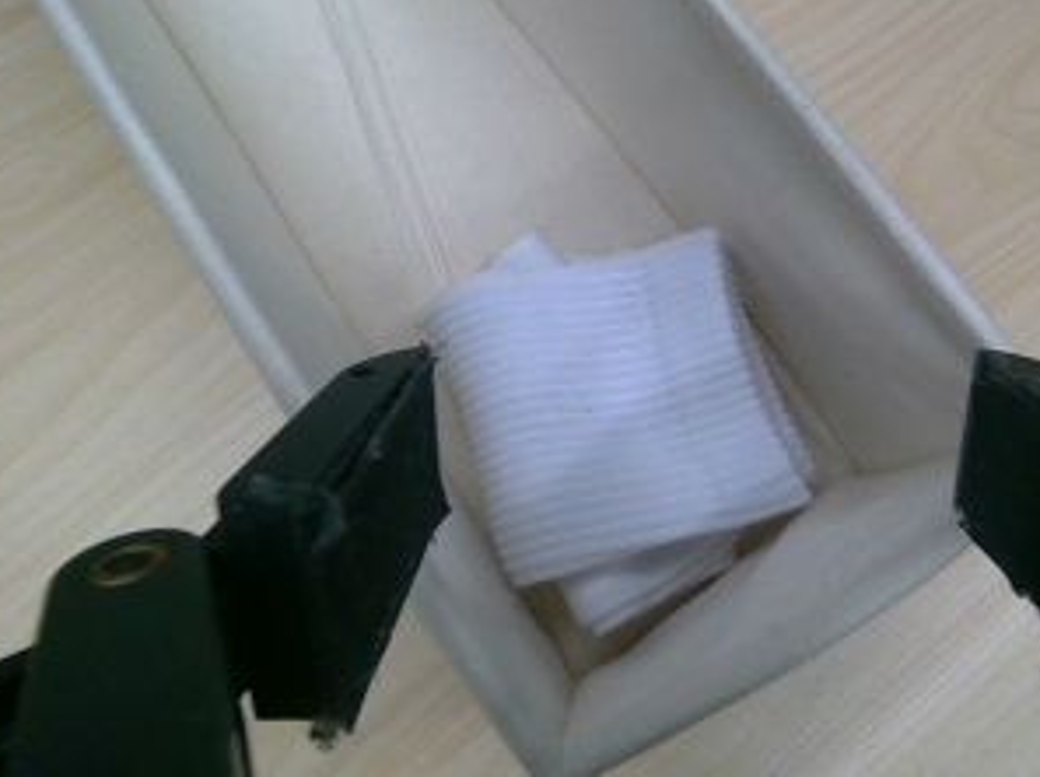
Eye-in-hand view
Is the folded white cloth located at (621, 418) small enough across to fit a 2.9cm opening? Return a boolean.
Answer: False
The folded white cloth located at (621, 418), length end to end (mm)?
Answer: About 103mm.
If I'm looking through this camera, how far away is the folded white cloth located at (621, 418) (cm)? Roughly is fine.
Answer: About 18cm.
